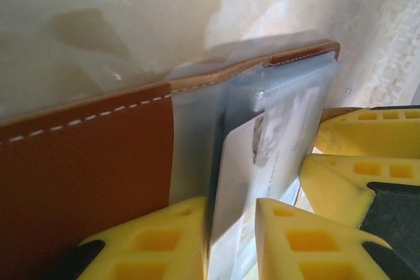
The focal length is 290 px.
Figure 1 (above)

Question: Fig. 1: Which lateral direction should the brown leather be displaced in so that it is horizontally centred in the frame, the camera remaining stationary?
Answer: right

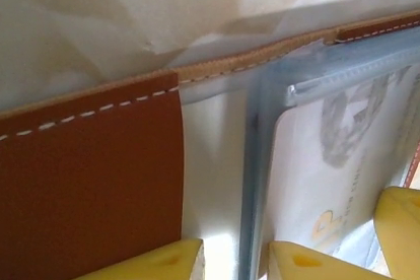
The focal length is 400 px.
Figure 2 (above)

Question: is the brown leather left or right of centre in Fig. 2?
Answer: left

